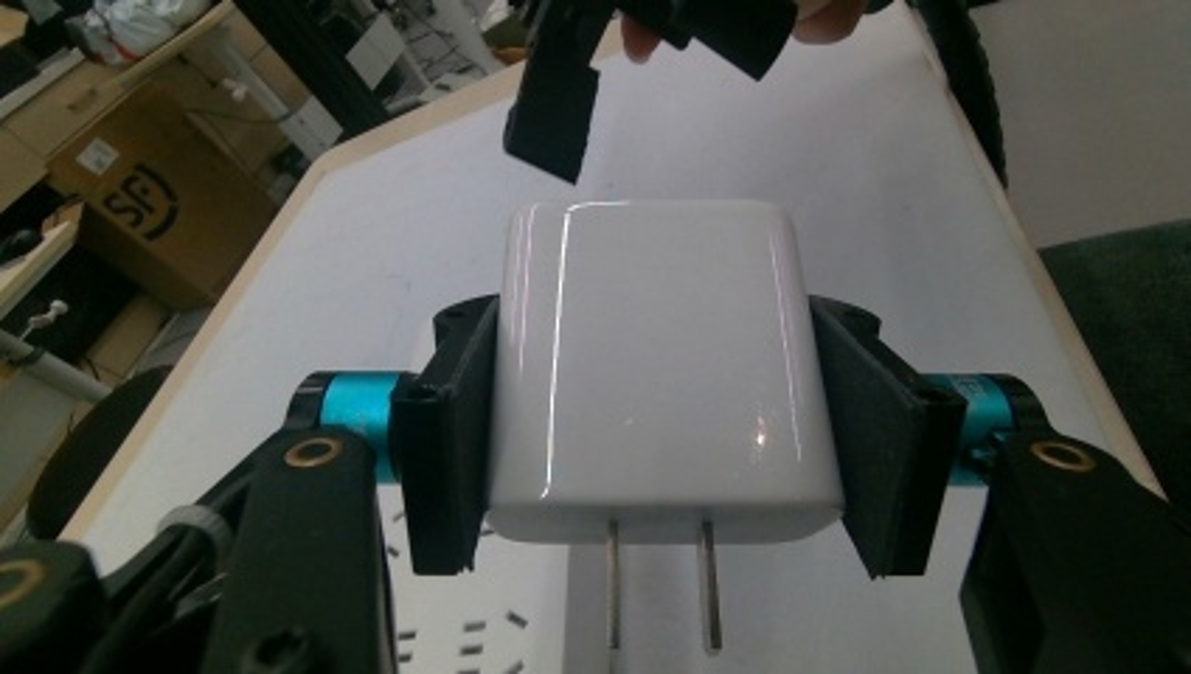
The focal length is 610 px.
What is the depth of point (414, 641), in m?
0.183
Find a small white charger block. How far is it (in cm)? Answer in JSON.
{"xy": [664, 428], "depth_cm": 8.7}
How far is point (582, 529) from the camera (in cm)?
8.9
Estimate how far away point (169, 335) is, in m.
2.409
